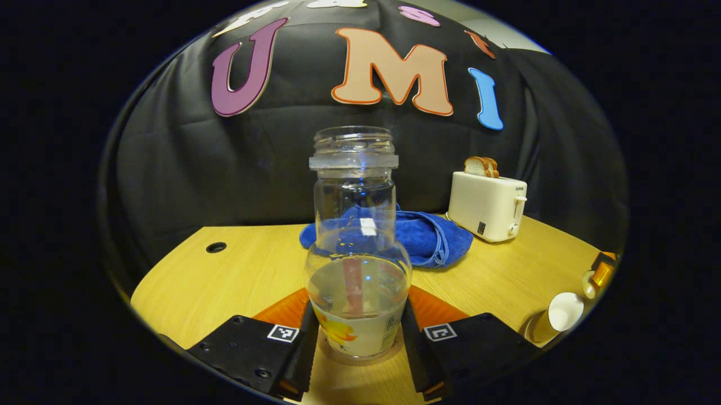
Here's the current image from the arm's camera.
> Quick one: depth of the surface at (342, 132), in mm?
roughly 80 millimetres
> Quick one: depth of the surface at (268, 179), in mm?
roughly 372 millimetres
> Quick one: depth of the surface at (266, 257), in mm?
roughly 290 millimetres
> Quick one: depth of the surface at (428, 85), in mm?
roughly 341 millimetres
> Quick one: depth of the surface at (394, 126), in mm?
roughly 374 millimetres
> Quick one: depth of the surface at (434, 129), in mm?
roughly 393 millimetres
